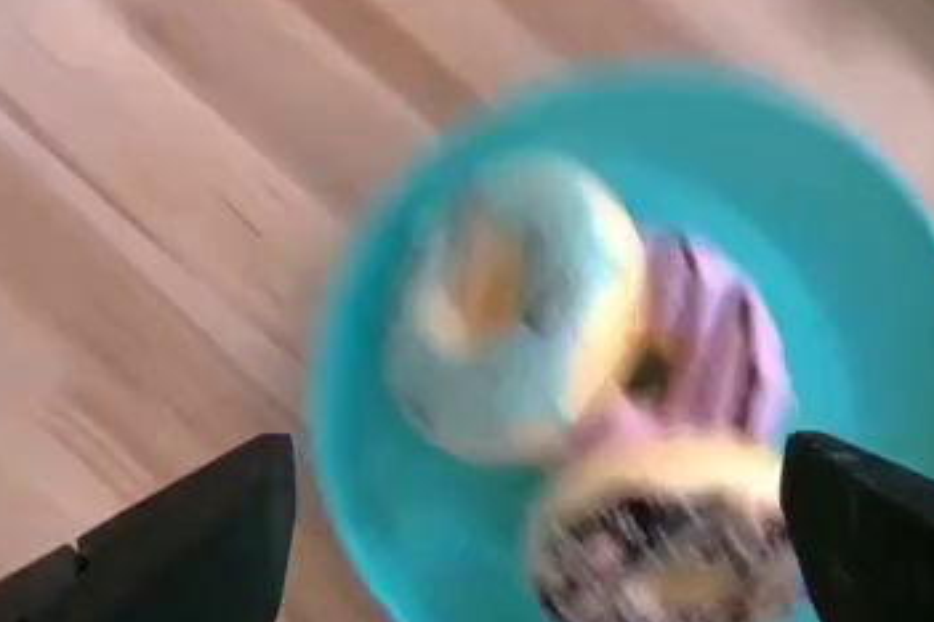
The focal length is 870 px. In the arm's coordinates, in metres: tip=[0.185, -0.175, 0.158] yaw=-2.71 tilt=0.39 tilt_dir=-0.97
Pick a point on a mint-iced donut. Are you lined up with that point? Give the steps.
Mint-iced donut: at (512, 341)
Where the gripper would land: (542, 406)
Error right in the picture ≈ -0.008 m
Error up in the picture ≈ 0.016 m
Picture right, in the arm's axes = (cos(yaw), sin(yaw)) = (cos(-2.71), sin(-2.71)) = (-0.908, -0.418)
Picture up, in the arm's axes = (-sin(yaw), cos(yaw)) = (0.418, -0.908)
Move = error right × picture right + error up × picture up = -0.008 × (-0.908, -0.418) + 0.016 × (0.418, -0.908) = (0.014, -0.011) m
Goal = tip + move = (0.185, -0.175) + (0.014, -0.011) = (0.199, -0.186) m
Length of the move = √(0.014² + (-0.011)²) = 0.018 m
Lined up (within 0.02 m)? 0.018 < 0.02, so yes
